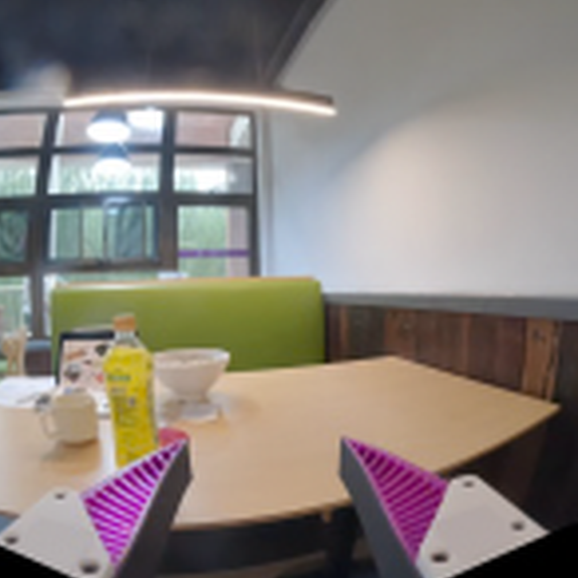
In this image, the depth of the white bowl at (x=192, y=378) is roughly 63 centimetres.
In this photo, of the yellow bottle at (x=128, y=393) and the small white cup at (x=73, y=417), the one closer to the camera is the yellow bottle.
The surface at (x=104, y=465) appears at a camera distance of 40 centimetres.
From the surface at (x=496, y=326) to the small white cup at (x=73, y=417) it is 95 centimetres.
